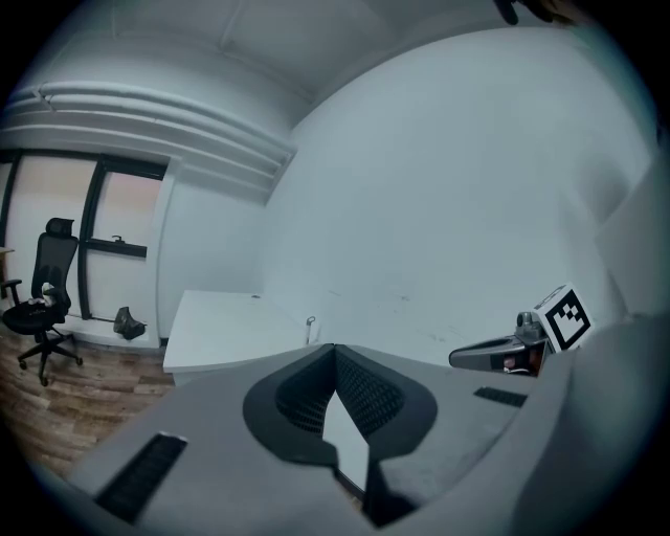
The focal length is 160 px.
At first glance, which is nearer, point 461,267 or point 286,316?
point 461,267

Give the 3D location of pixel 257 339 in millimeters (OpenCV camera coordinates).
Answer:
(-332, 310, 602)

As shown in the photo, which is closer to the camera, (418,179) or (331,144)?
(418,179)

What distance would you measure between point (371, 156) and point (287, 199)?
78.9cm

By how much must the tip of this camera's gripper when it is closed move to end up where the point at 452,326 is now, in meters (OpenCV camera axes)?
(0.304, 0.102, 0.238)

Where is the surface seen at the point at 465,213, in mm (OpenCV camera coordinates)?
(360, -151, 351)

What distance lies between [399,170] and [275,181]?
4.638 feet

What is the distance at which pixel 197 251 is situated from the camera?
1226 millimetres

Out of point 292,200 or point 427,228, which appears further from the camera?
point 292,200

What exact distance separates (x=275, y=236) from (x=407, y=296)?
3.635ft

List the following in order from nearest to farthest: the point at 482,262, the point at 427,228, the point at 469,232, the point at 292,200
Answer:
the point at 482,262 < the point at 469,232 < the point at 427,228 < the point at 292,200

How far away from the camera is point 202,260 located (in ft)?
4.164

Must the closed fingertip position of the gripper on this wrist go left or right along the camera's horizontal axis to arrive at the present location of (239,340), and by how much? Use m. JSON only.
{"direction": "left", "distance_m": 0.399}

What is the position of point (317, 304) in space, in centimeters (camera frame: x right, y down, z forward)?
(-8.2, 17.6, 74.5)

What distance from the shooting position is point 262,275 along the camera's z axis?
53.30 inches

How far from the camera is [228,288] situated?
1479 millimetres

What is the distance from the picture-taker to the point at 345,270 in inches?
25.37

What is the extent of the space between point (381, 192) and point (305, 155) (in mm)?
913

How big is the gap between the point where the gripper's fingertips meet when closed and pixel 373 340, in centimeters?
46.6

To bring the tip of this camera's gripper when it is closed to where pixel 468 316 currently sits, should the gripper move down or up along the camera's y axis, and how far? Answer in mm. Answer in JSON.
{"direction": "down", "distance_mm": 73}

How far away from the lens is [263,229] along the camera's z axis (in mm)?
1519

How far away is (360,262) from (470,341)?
43.4 cm

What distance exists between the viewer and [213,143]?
41.56 inches

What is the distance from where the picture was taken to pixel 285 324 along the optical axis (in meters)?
0.816

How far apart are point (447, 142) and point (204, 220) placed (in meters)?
1.825

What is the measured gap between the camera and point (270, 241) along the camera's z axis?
1.301m

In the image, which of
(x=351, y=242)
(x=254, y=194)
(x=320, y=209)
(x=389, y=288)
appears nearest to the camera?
(x=389, y=288)
